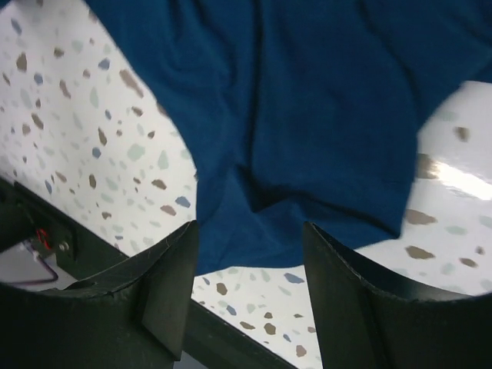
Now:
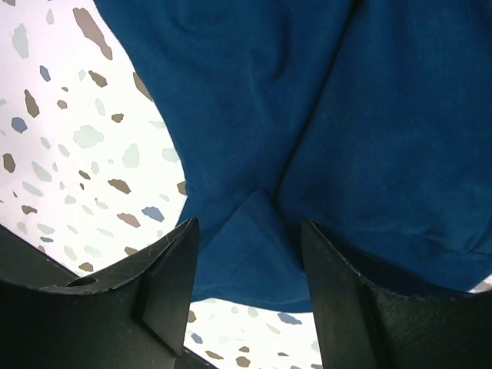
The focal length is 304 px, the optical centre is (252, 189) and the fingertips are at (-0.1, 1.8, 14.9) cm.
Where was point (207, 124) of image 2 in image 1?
[199, 126]
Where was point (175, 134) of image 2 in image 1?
[186, 138]
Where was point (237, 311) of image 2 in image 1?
[255, 278]
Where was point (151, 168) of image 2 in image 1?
[176, 167]
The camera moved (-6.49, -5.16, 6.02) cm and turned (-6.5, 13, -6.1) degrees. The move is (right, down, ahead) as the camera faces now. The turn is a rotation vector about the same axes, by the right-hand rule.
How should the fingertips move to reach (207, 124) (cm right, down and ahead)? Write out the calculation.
In image 1: (199, 126)
Lens distortion: small
Without the rotation = (199, 126) rotated by (6.5, -13, 6.1) degrees = (131, 73)
Disparity in x = 131 - 207 = -76 px
Pixels from centre = 131 - 252 = -121 px
Depth = (focal length * move right - pixels from centre * move ahead) / disparity = (304 * (-6.49) - (-121) * 6.02) / (-76) = (-1972.96 - (-728.42)) / (-76) = -1244.54 / (-76) = 16.4 cm
Right of the camera = (x - centre x) * depth / focal length = (207 - 252) * 16.4 / 304 = -2.4 cm
Down from the camera = (y - centre y) * depth / focal length = (124 - 189) * 16.4 / 304 = -3.5 cm
From the fingertips = (right, down, depth) - fingertips = (-2.4, -3.5, 16.4) - (-0.1, 1.8, 14.9) = (-2.3, -5.3, 1.5) cm
Between the fingers? no
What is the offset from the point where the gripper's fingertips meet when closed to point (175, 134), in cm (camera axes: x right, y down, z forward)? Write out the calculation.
In image 1: (186, 138)
Lens distortion: small
Without the rotation = (186, 138) rotated by (6.5, -13, 6.1) degrees = (114, 85)
Disparity in x = 114 - 175 = -61 px
Pixels from centre = 114 - 252 = -138 px
Depth = (focal length * move right - pixels from centre * move ahead) / disparity = (304 * (-6.49) - (-138) * 6.02) / (-61) = (-1972.96 - (-830.76)) / (-61) = -1142.2 / (-61) = 18.7 cm
Right of the camera = (x - centre x) * depth / focal length = (175 - 252) * 18.7 / 304 = -4.7 cm
Down from the camera = (y - centre y) * depth / focal length = (134 - 189) * 18.7 / 304 = -3.4 cm
From the fingertips = (right, down, depth) - fingertips = (-4.7, -3.4, 18.7) - (-0.1, 1.8, 14.9) = (-4.6, -5.2, 3.8) cm
Between the fingers? no
